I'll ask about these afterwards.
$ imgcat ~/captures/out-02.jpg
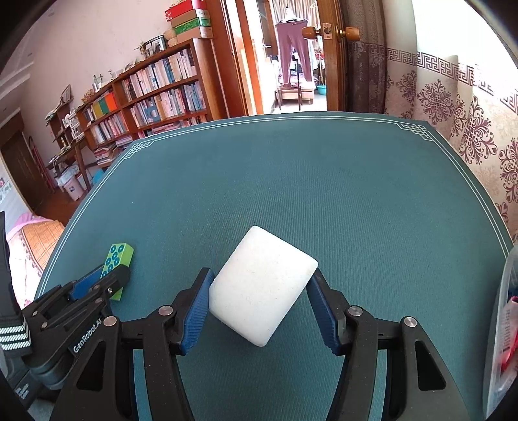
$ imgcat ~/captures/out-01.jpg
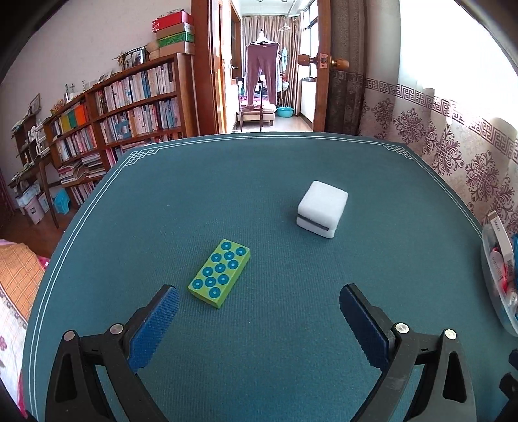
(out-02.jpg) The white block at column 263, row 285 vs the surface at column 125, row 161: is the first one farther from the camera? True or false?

False.

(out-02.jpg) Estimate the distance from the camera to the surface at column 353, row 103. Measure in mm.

The camera is 723 mm from the surface at column 353, row 103.

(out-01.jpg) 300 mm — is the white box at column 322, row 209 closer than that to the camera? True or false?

True.

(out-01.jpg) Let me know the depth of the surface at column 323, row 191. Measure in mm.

About 218 mm from the camera.

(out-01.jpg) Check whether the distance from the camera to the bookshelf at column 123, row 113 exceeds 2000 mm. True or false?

False.

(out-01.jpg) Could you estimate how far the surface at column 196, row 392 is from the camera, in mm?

Depth: 104 mm.

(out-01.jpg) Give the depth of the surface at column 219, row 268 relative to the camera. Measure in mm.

Looks like 166 mm.

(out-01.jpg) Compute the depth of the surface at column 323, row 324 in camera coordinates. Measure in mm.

Maybe 144 mm.

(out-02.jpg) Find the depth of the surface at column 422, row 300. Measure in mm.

Estimated at 114 mm.

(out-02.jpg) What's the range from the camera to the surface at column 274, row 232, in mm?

Maybe 187 mm.

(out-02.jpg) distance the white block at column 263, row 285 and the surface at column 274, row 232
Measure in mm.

The distance is about 91 mm.

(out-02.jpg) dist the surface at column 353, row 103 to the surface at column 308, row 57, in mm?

They're about 1810 mm apart.

